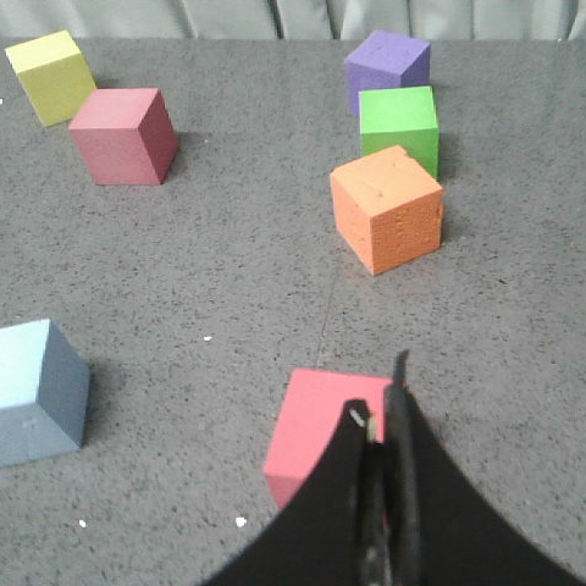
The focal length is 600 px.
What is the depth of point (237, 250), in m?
0.476
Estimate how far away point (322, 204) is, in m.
0.507
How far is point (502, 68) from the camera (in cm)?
63.4
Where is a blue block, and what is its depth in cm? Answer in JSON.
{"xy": [26, 390], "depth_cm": 32.9}
